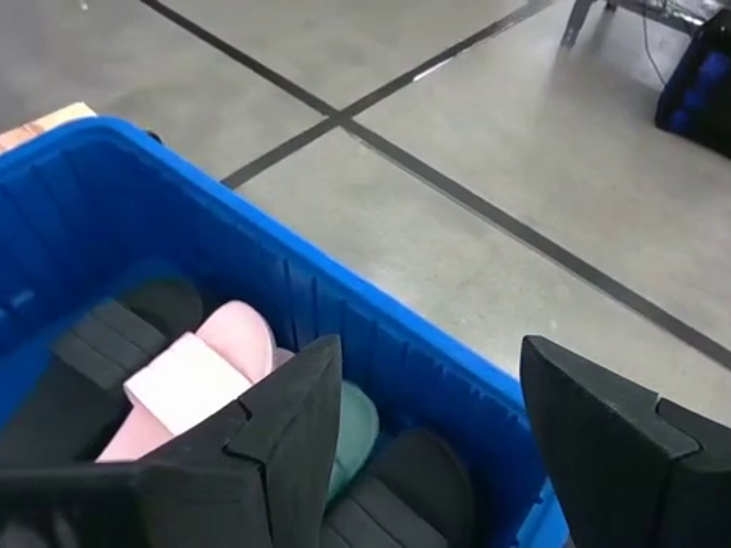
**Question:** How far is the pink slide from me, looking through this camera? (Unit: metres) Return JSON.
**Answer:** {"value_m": 0.44}

